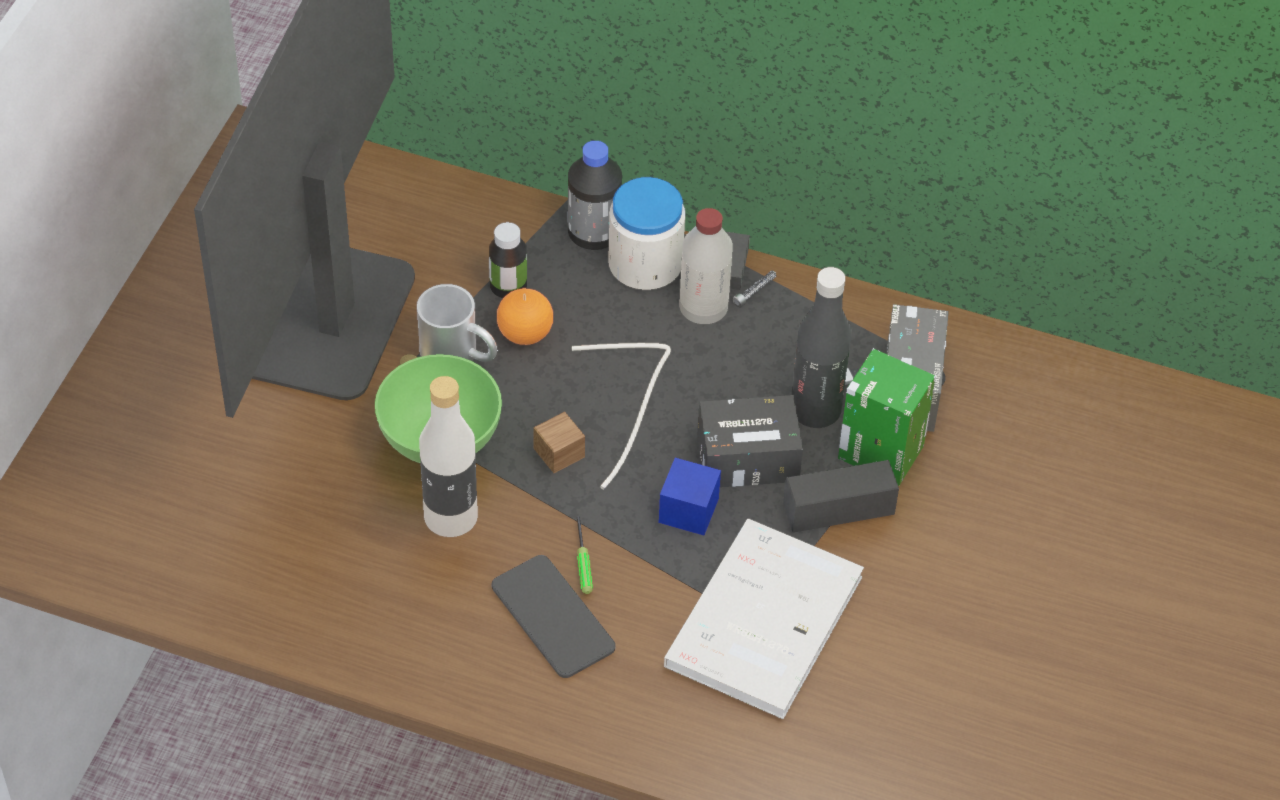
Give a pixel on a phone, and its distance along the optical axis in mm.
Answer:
(553, 616), 2990 mm

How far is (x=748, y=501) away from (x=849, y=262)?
68.5cm

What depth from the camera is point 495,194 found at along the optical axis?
3383 mm

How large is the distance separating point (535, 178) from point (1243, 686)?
1301 mm

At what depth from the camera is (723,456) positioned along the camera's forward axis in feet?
10.056

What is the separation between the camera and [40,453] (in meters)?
3.121

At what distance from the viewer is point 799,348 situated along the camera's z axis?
3084 millimetres

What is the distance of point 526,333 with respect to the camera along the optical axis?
3.195 m

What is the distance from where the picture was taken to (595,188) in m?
3.249

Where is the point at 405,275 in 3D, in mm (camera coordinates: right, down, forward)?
(-281, -149, 3285)

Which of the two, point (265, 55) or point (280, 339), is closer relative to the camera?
point (280, 339)

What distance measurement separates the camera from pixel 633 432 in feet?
10.337

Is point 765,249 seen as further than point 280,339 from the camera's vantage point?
Yes

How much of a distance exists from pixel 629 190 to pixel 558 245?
141mm

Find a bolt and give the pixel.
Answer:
[753, 289]

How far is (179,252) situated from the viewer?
331.2cm

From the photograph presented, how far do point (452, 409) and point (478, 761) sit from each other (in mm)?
878

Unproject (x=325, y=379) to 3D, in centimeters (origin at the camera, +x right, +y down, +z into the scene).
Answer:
(-36.5, -2.4, 318.4)

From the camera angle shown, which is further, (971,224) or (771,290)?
(971,224)
